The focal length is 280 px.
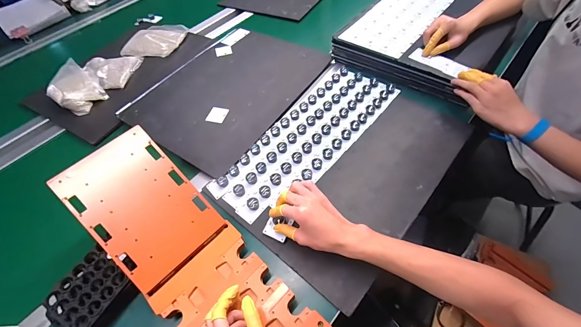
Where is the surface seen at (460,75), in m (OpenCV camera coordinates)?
(0.367, -0.190, 0.608)

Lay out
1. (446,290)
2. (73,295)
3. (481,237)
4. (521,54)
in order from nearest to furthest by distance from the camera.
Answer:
(446,290) < (73,295) < (521,54) < (481,237)

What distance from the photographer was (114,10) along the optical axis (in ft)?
3.902

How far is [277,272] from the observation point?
48.1 centimetres

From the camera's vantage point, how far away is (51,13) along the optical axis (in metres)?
1.097

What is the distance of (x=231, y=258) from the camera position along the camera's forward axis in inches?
18.40

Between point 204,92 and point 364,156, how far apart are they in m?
0.443

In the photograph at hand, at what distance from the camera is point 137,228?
0.451m

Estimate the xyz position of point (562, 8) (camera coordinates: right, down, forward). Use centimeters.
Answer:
(61.1, -34.8, 63.2)

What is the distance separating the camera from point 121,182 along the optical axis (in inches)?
18.31

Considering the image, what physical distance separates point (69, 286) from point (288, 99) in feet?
1.832

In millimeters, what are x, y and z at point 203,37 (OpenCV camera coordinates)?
(-290, -422, 938)

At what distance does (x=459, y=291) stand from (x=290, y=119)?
1.508ft

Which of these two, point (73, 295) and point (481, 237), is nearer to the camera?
point (73, 295)

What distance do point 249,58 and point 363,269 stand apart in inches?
25.02

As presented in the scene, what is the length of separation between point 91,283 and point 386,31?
2.761ft

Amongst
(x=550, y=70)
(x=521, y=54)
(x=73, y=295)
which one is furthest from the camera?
(x=521, y=54)

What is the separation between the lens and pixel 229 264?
46.1 cm

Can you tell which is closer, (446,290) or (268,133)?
(446,290)

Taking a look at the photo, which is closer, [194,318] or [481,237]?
[194,318]

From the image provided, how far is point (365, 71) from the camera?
74.4cm

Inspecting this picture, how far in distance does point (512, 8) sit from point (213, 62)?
31.12 inches

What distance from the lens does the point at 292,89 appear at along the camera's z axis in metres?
0.720
